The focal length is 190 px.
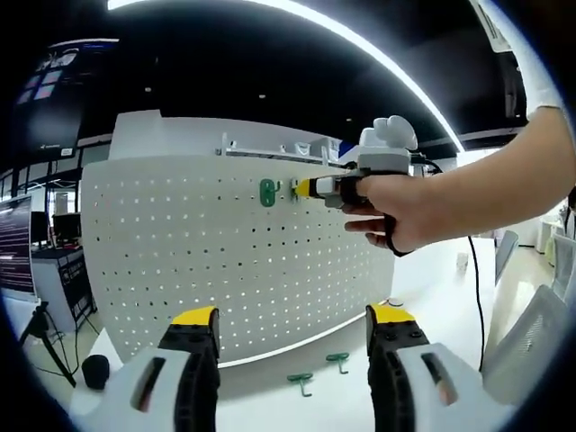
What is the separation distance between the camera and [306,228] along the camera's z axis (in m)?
0.341

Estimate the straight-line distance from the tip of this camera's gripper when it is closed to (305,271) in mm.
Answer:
226

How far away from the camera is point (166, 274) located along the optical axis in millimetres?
227

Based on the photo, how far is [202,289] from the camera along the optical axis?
0.253m

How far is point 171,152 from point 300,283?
2.754 meters

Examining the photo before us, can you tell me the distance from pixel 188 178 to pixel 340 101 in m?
3.059

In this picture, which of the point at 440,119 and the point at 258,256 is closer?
the point at 258,256

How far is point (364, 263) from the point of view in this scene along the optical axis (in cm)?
43.0

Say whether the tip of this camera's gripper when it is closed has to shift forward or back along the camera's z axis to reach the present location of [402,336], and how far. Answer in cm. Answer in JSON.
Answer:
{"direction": "back", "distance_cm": 6.1}

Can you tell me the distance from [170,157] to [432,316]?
66.4cm

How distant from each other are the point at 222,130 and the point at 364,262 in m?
2.887

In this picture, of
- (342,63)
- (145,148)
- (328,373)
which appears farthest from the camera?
(145,148)

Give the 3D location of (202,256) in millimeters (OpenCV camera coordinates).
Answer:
(-130, 55, 254)

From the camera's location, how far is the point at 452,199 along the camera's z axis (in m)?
0.113

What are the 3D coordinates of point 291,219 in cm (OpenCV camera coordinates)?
(0.0, -0.1, 32.6)

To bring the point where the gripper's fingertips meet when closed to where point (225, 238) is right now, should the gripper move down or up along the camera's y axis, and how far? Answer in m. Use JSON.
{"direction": "up", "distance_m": 0.022}

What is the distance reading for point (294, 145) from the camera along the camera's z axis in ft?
9.044

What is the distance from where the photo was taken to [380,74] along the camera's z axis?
185.2 centimetres

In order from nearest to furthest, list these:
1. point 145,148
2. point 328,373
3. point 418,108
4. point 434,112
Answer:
point 328,373, point 145,148, point 434,112, point 418,108

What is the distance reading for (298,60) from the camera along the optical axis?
1709 mm

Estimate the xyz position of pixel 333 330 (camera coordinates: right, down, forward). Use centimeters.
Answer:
(10.0, 26.1, 38.6)

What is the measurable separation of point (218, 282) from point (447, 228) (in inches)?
11.71

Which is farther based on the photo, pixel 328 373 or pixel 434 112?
pixel 434 112

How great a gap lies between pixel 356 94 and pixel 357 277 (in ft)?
9.716

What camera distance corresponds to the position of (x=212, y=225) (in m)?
0.262

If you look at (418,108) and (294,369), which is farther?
(418,108)

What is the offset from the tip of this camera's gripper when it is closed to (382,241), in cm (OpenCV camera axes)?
(12.7, -2.0, 11.5)
